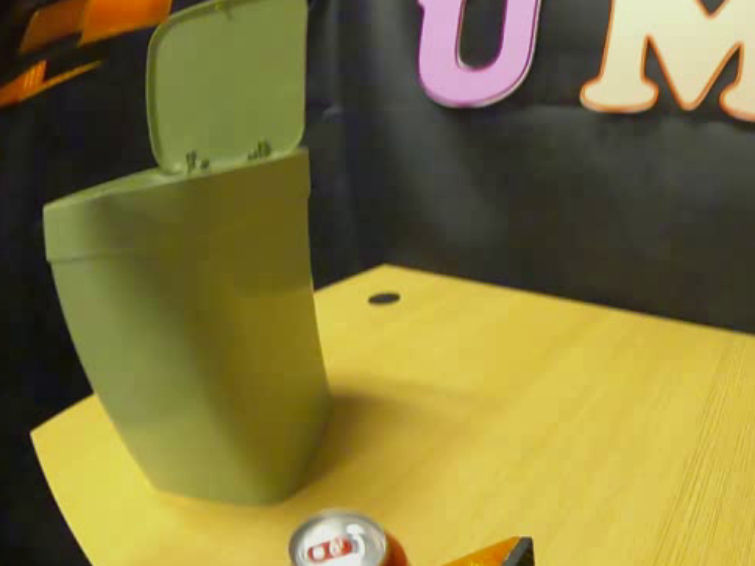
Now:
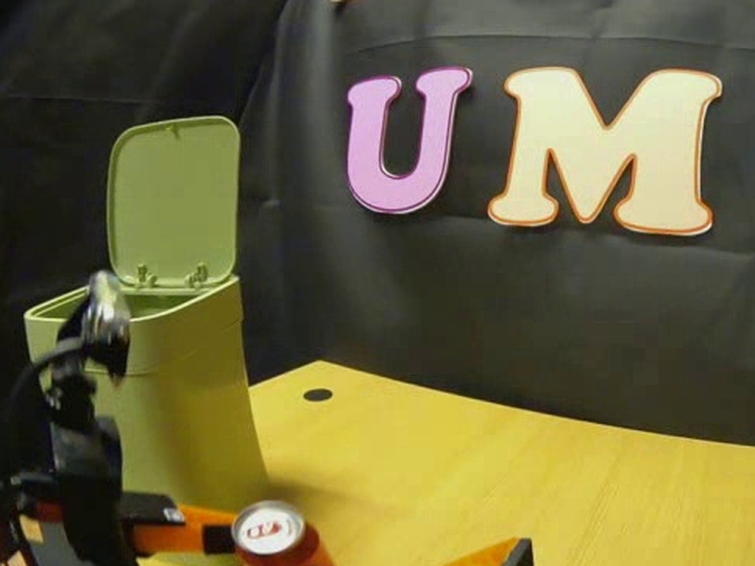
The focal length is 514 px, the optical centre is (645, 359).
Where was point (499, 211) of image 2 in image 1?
[593, 96]
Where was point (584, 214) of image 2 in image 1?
[687, 99]
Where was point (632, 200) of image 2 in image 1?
[739, 87]
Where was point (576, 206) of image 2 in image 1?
[678, 91]
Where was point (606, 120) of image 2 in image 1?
[708, 9]
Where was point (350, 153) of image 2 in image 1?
[422, 51]
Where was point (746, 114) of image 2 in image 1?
out of view
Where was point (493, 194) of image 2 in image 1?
[586, 80]
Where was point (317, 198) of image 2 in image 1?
[385, 98]
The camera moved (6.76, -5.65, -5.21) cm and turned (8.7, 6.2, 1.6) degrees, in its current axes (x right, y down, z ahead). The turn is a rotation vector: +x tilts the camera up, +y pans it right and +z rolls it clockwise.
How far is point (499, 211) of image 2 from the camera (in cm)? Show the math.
Same point in image 1: (593, 96)
Lens distortion: too large to triangulate
Estimated depth ≈ 75.4 cm
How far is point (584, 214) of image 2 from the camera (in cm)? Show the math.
Same point in image 1: (687, 99)
Lens distortion: too large to triangulate
Estimated depth ≈ 73.5 cm
